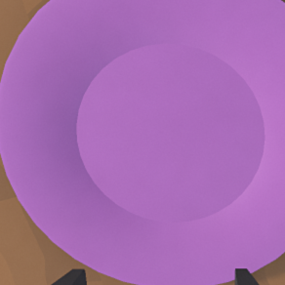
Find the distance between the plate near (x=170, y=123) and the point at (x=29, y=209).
About 9.4 centimetres, straight-line.
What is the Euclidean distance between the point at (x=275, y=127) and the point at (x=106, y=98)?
9.2 centimetres or so.
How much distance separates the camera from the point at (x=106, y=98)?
It's roughly 24.3 centimetres from the lens.
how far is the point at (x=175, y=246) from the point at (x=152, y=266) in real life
Close to 1.9 centimetres.
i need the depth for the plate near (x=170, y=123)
Maybe 24.2 centimetres.
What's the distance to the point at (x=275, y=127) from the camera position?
The camera is 23.0 centimetres from the point at (x=275, y=127).
